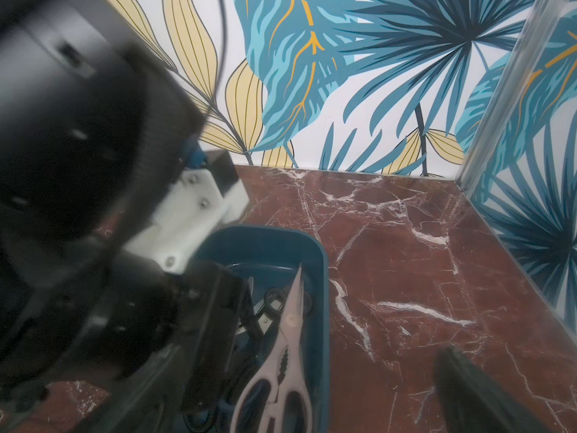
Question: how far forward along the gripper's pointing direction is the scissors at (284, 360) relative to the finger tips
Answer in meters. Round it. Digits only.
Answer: 0.12

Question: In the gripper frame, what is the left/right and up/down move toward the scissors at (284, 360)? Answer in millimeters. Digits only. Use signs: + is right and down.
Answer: (-26, 168)

